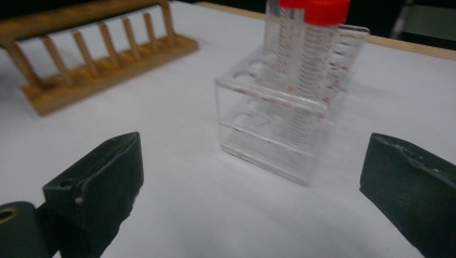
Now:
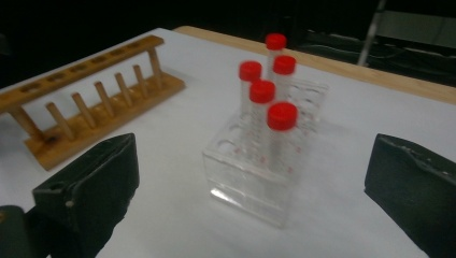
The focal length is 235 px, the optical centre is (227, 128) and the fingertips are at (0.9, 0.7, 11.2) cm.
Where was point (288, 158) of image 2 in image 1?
[323, 87]
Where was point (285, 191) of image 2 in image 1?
[320, 124]
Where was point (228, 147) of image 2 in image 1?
[247, 78]
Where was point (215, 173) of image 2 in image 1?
[229, 111]
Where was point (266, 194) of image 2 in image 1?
[291, 136]
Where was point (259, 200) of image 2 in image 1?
[281, 144]
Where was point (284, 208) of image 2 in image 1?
[314, 153]
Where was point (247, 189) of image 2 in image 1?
[267, 132]
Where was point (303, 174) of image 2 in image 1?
[332, 132]
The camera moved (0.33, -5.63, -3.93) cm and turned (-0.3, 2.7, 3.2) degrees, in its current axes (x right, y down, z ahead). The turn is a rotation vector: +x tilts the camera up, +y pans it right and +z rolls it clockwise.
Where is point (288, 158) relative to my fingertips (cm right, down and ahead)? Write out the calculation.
Same point in image 1: (323, 87)
Lens distortion: small
With the camera's turn undone = (323, 87) rotated by (0.3, -2.7, -3.2) degrees = (308, 82)
Shift in y = 82 - 158 = -76 px
Pixels from centre = 82 - 128 = -46 px
Depth = (focal length × move down - pixels from centre × move ahead) / shift = (235 × (-5.63) - (-46) × (-3.93)) / (-76) = (-1323.05 - 180.78) / (-76) = -1503.83 / (-76) = 19.8 cm
Right of the camera = (x - centre x) × depth / focal length = (288 - 227) × 19.8 / 235 = 5.1 cm
Down from the camera = (y - centre y) × depth / focal length = (158 - 128) × 19.8 / 235 = 2.5 cm
From the fingertips = (right, down, depth) - fingertips = (5.1, 2.5, 19.8) - (0.9, 0.7, 11.2) = (4.2, 1.8, 8.6) cm
Between the fingers? no
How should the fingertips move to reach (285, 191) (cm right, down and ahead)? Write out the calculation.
Same point in image 1: (320, 124)
Lens distortion: small
With the camera's turn undone = (320, 124) rotated by (0.3, -2.7, -3.2) degrees = (307, 118)
Shift in y = 118 - 191 = -73 px
Pixels from centre = 118 - 128 = -10 px
Depth = (focal length × move down - pixels from centre × move ahead) / shift = (235 × (-5.63) - (-10) × (-3.93)) / (-73) = (-1323.05 - 39.3) / (-73) = -1362.35 / (-73) = 18.7 cm
Right of the camera = (x - centre x) × depth / focal length = (285 - 227) × 18.7 / 235 = 4.6 cm
Down from the camera = (y - centre y) × depth / focal length = (191 - 128) × 18.7 / 235 = 5.0 cm
From the fingertips = (right, down, depth) - fingertips = (4.6, 5.0, 18.7) - (0.9, 0.7, 11.2) = (3.7, 4.3, 7.5) cm
Between the fingers? no
